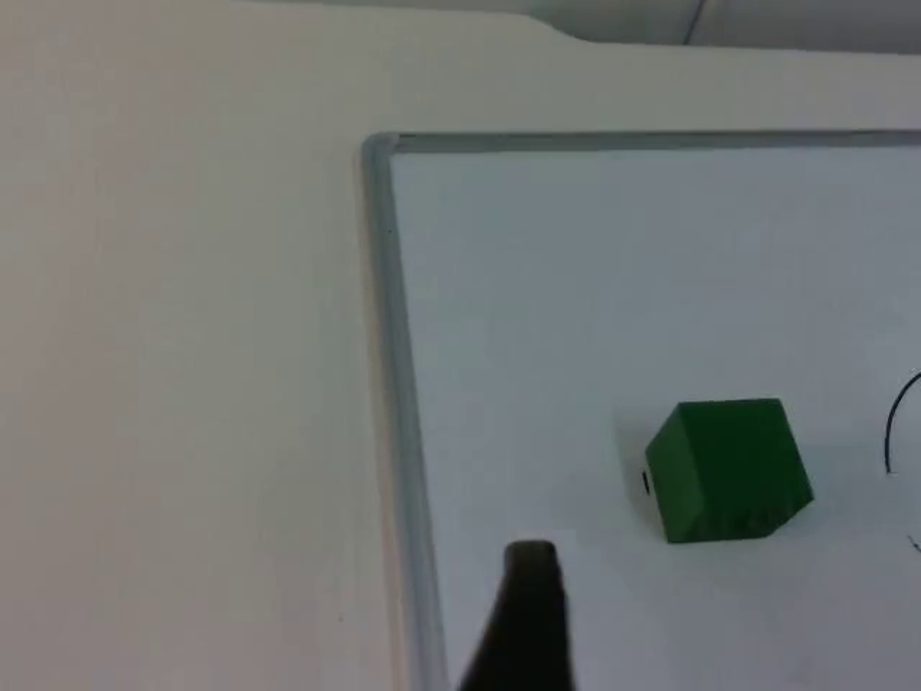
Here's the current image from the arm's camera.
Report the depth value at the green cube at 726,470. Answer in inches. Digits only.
14.8
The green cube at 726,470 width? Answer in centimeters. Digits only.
7.3
